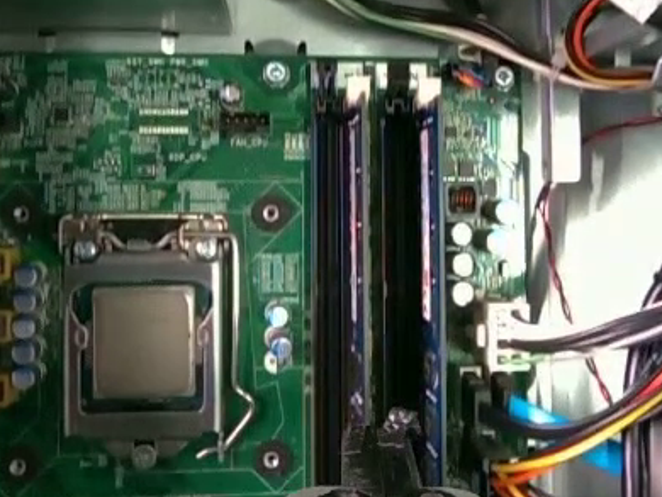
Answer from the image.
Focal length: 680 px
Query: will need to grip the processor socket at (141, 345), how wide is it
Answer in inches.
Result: 1.2 in
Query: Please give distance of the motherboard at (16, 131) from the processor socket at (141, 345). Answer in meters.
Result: 0.076 m
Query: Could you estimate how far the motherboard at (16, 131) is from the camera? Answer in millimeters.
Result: 204 mm
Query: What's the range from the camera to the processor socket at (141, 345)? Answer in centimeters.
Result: 19.9 cm
